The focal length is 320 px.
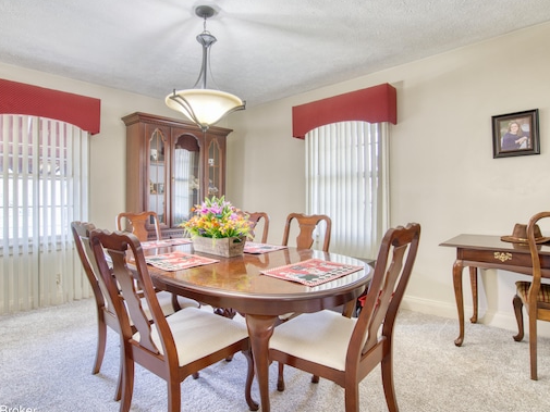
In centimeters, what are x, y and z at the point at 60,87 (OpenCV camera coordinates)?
(-225, -125, 327)

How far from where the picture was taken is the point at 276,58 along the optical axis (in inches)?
117

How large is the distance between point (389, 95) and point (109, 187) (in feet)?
10.5

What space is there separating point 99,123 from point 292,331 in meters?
3.16

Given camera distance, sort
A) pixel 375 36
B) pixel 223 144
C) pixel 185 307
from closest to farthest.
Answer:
pixel 185 307
pixel 375 36
pixel 223 144

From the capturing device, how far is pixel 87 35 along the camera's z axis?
2459mm

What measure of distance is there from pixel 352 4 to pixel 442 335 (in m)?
2.54

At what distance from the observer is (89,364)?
2089 millimetres

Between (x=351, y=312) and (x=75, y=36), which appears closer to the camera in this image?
(x=351, y=312)

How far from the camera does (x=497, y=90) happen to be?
2.72 meters

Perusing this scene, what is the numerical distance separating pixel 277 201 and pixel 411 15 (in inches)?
99.8

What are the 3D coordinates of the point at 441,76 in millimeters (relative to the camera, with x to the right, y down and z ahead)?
(1524, -1191, 2981)

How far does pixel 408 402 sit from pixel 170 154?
3298 millimetres

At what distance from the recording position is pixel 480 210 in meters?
2.82

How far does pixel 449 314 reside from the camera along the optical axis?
296 cm

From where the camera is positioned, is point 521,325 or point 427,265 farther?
point 427,265

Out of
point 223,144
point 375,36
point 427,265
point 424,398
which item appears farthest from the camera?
point 223,144

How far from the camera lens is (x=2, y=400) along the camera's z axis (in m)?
1.70

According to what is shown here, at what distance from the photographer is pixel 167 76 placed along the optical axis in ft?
10.9

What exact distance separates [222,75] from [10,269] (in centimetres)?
283

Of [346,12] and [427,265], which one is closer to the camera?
[346,12]

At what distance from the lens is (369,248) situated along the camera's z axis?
3.41 meters

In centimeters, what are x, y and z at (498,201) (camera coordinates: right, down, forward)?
(185, -4, 274)
